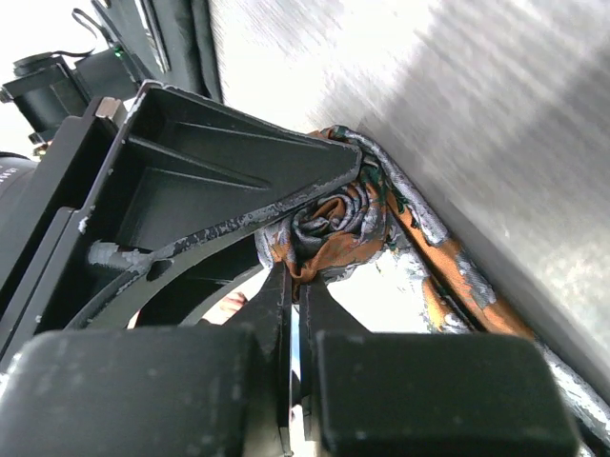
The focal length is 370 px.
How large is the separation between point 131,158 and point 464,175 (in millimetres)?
107

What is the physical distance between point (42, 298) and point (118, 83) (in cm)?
42.4

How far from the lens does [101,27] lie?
1.578 ft

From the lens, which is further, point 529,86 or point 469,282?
point 469,282

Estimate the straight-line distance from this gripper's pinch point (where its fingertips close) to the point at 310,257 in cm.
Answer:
1.6

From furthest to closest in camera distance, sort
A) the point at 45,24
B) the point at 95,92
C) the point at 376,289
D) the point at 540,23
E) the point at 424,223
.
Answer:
the point at 45,24 → the point at 95,92 → the point at 376,289 → the point at 424,223 → the point at 540,23

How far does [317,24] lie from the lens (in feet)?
0.428

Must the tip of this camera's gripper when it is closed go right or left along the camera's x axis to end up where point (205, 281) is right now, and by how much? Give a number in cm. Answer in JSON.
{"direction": "left", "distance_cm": 4.0}

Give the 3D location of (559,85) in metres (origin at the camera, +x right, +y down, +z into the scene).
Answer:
(0.052, -0.029, 0.076)

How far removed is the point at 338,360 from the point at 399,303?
0.171 m

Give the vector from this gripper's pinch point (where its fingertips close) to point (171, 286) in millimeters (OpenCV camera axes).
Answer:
(-55, 7, 9)

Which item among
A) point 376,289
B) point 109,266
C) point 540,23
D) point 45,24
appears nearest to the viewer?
point 540,23

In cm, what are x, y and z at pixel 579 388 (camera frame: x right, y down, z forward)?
(8.2, 4.8, 11.1)

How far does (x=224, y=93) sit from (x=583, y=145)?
221 mm

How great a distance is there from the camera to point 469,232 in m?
0.122

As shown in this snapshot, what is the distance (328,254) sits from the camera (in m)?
0.133

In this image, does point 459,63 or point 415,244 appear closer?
point 459,63

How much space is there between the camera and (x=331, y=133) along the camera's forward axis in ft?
0.487

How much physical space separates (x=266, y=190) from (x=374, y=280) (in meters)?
0.102

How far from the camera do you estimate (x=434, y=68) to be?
3.92 inches

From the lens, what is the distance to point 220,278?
16.0 centimetres

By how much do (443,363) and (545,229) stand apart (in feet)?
0.271

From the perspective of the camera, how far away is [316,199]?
13.8 cm

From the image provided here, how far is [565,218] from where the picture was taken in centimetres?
9.0

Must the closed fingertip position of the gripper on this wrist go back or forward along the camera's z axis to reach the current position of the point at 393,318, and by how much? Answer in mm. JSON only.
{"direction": "forward", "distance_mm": 65}

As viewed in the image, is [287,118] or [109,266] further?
[287,118]

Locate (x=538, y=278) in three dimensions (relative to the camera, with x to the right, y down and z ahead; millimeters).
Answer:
(68, 15, 108)
